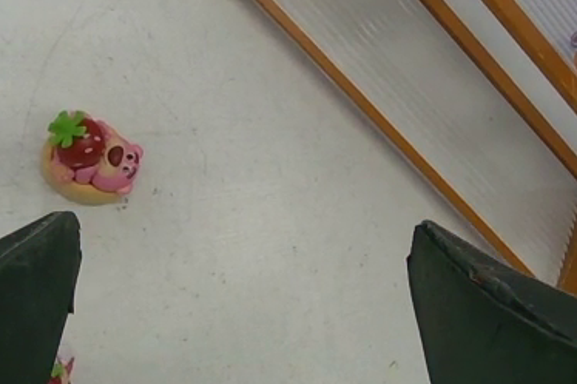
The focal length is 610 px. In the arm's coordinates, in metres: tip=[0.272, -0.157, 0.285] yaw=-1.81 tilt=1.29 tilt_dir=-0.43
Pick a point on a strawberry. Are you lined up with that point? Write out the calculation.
Strawberry: pixel (77, 134)
Going straight down, the gripper lands at: (18, 315)
Gap right in the picture: about 0.008 m
Gap up in the picture: about 0.100 m
Picture right, in the arm's axes = (cos(yaw), sin(yaw)) = (cos(-1.81), sin(-1.81)) = (-0.237, -0.972)
Picture up, in the arm's axes = (-sin(yaw), cos(yaw)) = (0.972, -0.237)
Move = gap right * picture right + gap up * picture up = 0.008 * (-0.237, -0.972) + 0.100 * (0.972, -0.237) = (0.095, -0.031) m
Goal = tip + move = (0.272, -0.157) + (0.095, -0.031) = (0.367, -0.188) m
Distance to move = sqrt(0.095^2 + (-0.031)^2) = 0.100 m
Lined up (within 0.02 m)? 0.100 >= 0.02, so no
